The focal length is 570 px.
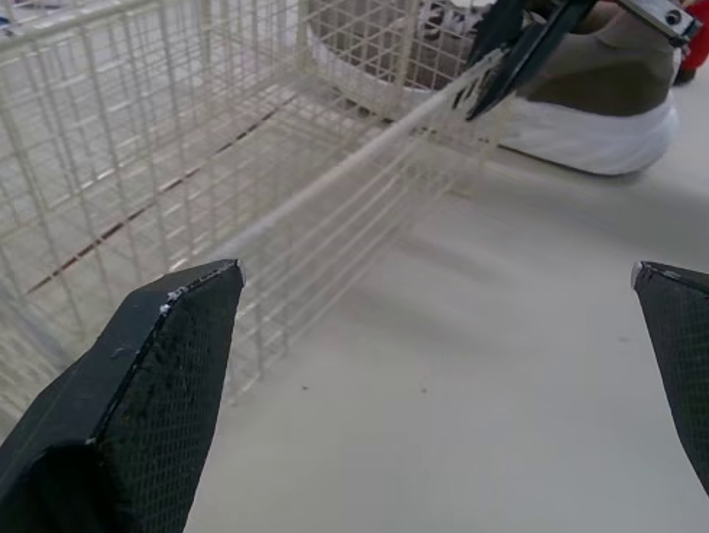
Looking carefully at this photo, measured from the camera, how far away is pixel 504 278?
297mm

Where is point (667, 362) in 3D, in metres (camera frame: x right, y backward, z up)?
(0.050, -0.089, -0.016)

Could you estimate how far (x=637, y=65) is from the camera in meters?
0.321

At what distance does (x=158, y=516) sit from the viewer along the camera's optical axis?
7.0 centimetres

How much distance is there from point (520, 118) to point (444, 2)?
113mm

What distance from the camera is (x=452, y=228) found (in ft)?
1.059

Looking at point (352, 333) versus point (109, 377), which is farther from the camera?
point (352, 333)

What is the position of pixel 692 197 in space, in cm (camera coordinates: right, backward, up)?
(22.3, -36.1, 4.5)

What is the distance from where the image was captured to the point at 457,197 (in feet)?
1.124

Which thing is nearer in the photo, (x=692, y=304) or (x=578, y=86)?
(x=692, y=304)

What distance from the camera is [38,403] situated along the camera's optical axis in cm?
6.4

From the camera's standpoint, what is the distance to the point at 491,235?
32.1 centimetres

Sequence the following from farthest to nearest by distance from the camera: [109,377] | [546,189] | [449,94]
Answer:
[546,189], [449,94], [109,377]

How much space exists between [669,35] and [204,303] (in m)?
0.275

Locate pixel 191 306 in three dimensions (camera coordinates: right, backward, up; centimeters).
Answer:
(-2.2, -7.8, -0.5)

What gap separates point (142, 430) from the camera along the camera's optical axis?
6.6cm

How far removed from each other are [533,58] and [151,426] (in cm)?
25.0

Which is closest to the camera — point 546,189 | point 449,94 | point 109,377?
point 109,377

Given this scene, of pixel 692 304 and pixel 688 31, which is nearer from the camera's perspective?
pixel 692 304

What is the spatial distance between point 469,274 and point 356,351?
78mm

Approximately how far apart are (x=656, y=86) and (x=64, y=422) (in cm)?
37.1

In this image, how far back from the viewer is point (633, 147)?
1.143 feet

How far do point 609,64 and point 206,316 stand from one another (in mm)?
319
